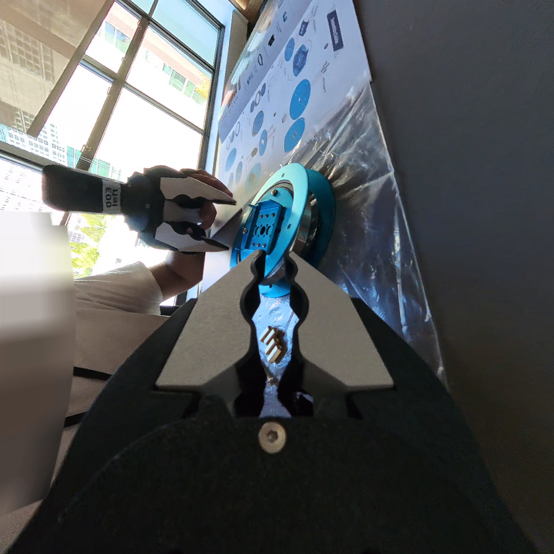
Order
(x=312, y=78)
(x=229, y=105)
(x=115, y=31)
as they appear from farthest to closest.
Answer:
(x=115, y=31) → (x=229, y=105) → (x=312, y=78)

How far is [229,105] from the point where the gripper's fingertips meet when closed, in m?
0.413

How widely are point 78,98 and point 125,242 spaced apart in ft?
3.922

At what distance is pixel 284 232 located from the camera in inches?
7.02

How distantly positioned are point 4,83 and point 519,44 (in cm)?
251.4

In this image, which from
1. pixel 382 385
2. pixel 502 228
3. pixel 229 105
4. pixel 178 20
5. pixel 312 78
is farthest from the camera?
pixel 178 20

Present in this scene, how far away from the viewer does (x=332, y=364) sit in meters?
0.069

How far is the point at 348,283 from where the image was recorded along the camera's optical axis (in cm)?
14.7

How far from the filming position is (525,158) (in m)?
0.093

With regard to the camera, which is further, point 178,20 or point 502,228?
point 178,20

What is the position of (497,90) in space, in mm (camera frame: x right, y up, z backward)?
(101, 85, -106)

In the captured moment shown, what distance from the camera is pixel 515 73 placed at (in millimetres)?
102

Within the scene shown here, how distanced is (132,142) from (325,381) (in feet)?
8.839

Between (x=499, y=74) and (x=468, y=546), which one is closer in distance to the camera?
(x=468, y=546)

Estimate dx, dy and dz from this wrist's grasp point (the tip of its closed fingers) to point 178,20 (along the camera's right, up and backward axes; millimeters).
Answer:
(-1265, 3281, -2833)

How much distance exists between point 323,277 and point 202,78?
3.895m

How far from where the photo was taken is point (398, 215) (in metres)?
0.131

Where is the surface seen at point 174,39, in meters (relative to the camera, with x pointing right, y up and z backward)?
(-1.213, 2.818, -2.756)

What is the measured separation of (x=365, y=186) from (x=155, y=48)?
3.749 m

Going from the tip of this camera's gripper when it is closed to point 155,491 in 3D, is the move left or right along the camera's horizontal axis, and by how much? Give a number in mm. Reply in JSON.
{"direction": "left", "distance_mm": 21}

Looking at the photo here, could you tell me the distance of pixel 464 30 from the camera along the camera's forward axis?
0.125 m

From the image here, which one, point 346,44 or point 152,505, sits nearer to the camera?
point 152,505

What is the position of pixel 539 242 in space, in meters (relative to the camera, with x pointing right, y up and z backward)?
(0.096, 0.013, -0.085)

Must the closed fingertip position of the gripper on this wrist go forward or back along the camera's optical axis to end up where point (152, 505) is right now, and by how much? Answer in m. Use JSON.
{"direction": "back", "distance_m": 0.111}

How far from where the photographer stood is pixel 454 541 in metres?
0.037

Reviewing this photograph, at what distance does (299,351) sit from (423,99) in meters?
0.160

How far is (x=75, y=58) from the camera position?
1759 mm
